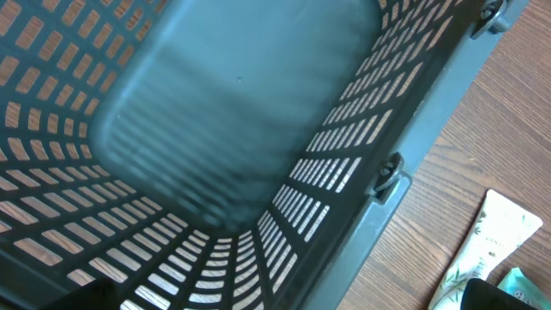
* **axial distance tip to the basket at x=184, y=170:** 300 millimetres
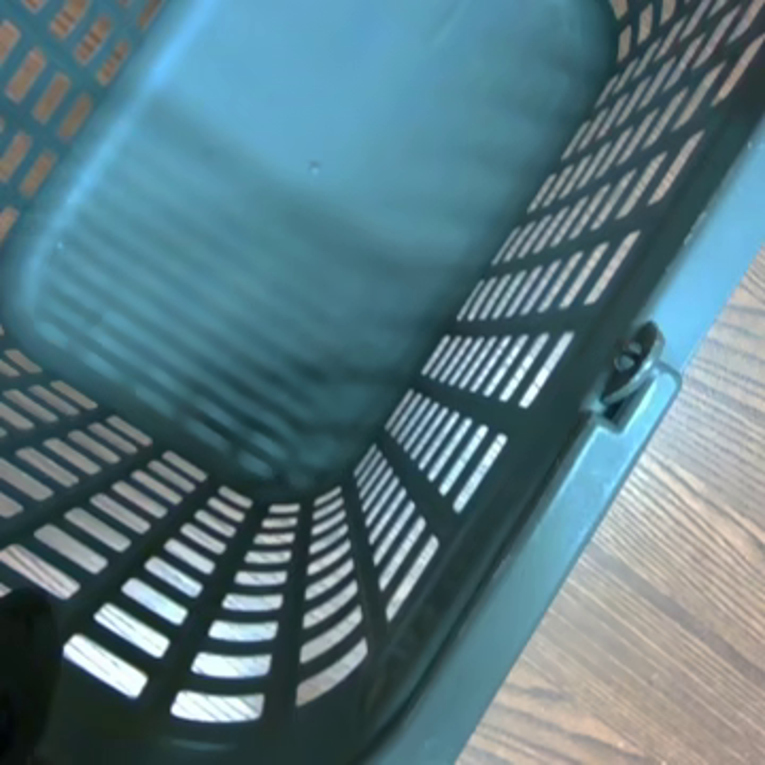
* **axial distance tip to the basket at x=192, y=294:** 316 millimetres
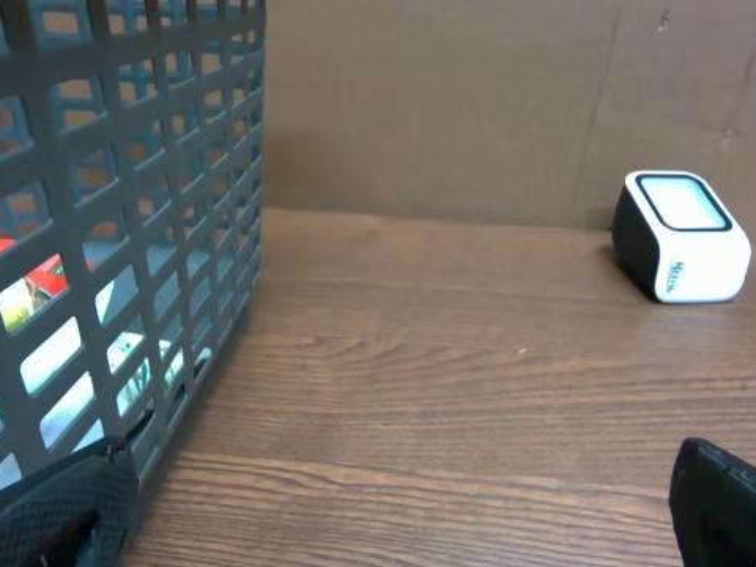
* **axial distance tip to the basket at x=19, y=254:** 51 millimetres
